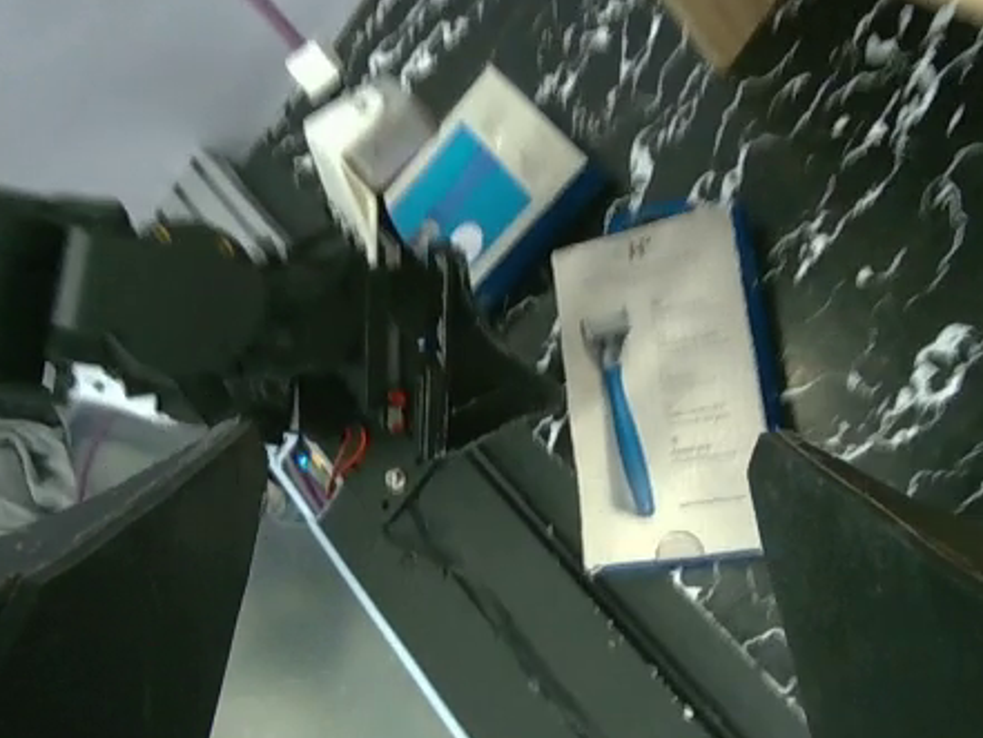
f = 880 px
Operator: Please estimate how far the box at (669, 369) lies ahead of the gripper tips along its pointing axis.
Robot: 21.3 cm ahead.
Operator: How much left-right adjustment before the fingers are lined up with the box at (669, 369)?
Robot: 9.1 cm to the right, approximately.
